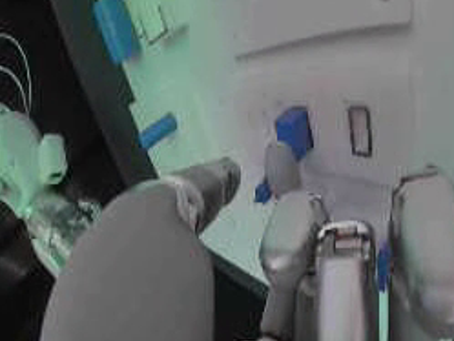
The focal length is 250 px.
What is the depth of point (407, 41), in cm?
8.9
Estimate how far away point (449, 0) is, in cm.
6.8
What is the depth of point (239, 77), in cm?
16.4
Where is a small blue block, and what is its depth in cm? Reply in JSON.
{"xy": [292, 130], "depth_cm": 13.2}
